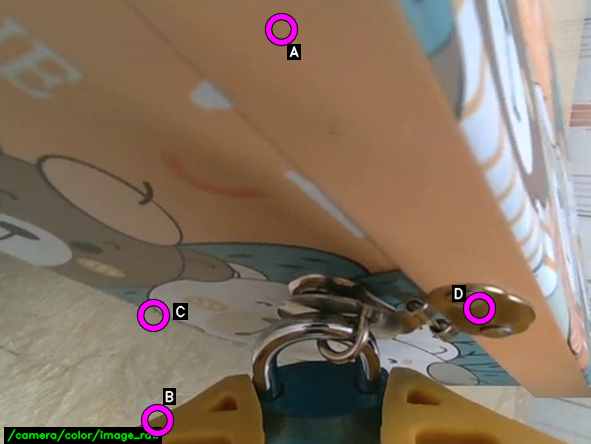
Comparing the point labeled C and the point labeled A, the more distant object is the point labeled C.
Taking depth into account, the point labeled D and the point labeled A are 4.6 centimeters apart.
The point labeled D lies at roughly 6.3 centimeters from the camera.
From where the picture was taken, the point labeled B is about 7.7 centimeters away.
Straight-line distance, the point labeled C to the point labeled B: 7.1 centimeters.
